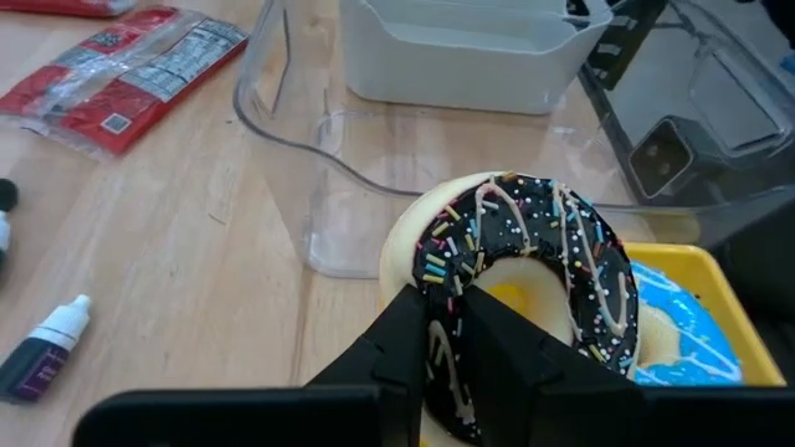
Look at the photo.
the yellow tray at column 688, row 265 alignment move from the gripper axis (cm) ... 13.1 to the right; 2.9 down
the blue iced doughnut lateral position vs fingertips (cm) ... 10.9 to the right
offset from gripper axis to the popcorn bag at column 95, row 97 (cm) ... 22.3 to the left; 4.6 up
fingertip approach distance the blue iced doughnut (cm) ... 3.2
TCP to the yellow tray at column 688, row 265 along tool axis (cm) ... 8.2
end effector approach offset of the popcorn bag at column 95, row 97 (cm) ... 19.3
